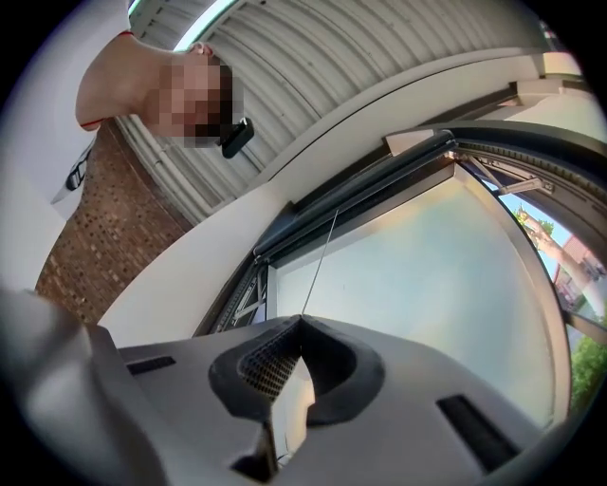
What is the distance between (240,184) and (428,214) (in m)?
1.728

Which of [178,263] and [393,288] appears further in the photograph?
[178,263]

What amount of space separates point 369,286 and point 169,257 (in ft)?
2.090

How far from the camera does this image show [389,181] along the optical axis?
0.346 meters

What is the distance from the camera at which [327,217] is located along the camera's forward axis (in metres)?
0.448

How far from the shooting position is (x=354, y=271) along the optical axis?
1.363 feet

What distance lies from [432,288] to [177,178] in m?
2.038

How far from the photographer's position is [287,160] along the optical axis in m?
1.119

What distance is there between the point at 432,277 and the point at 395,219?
19.8 cm

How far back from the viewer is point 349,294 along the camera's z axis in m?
0.394

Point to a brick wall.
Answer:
(105, 238)

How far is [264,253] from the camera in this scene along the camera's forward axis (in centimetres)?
59.6

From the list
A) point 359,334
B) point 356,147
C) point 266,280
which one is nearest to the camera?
point 359,334

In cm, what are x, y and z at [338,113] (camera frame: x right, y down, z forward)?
(26.2, -98.1, 83.6)

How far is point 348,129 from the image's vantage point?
82.3 centimetres

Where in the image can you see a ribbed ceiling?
(285, 67)

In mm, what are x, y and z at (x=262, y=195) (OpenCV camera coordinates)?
(-293, -356, 978)

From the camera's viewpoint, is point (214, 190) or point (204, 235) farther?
point (214, 190)

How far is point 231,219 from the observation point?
2.219 feet
